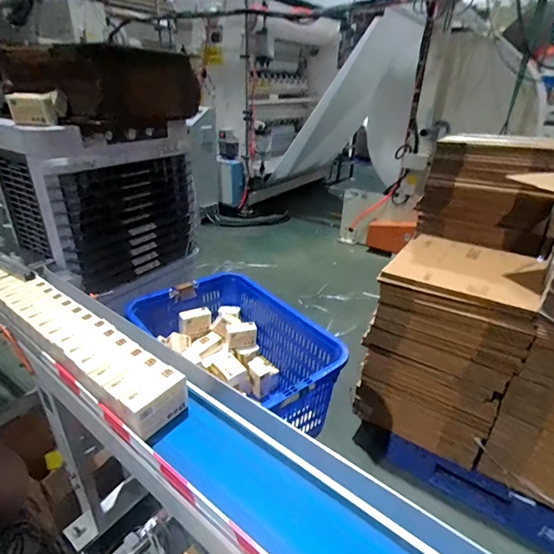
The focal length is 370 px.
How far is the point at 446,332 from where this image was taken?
1.35 metres

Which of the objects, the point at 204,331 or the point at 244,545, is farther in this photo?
the point at 204,331

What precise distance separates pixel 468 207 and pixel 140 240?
4.683 feet

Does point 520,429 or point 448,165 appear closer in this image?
point 520,429

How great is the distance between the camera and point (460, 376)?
1.38m

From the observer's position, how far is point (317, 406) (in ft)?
3.88

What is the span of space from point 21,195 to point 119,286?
18.24 inches

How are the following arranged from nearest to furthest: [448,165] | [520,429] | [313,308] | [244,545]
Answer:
[244,545], [520,429], [448,165], [313,308]

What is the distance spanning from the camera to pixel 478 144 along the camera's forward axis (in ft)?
5.05

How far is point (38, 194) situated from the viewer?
123.1 cm

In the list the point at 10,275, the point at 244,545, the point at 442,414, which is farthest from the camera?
the point at 442,414

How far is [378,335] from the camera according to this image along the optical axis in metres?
1.51

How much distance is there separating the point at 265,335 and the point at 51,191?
917mm

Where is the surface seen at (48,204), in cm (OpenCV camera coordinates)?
(-75.9, -24.2, 123.9)

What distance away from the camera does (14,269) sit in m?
1.04

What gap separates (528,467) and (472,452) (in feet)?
0.59

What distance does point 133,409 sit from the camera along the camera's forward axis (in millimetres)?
662

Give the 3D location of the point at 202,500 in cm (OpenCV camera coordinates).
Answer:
(-11.3, 33.9, 56.6)

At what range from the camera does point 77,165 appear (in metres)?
1.22

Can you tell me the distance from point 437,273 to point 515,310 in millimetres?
288

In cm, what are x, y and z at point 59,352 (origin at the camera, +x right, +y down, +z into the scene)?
(-46.5, 16.0, 79.6)

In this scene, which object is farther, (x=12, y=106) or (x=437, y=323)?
(x=437, y=323)

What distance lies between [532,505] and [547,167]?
1245 millimetres
